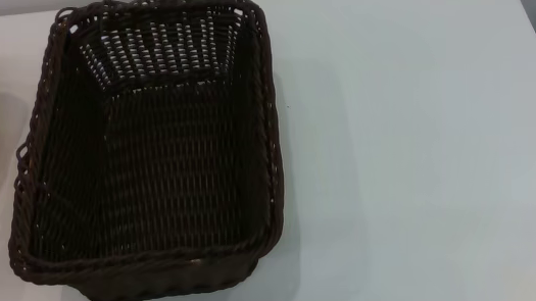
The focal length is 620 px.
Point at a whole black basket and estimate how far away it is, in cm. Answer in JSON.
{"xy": [153, 144], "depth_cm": 59.1}
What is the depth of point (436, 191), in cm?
55.8
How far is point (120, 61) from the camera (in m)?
0.616
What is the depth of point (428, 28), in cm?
67.5
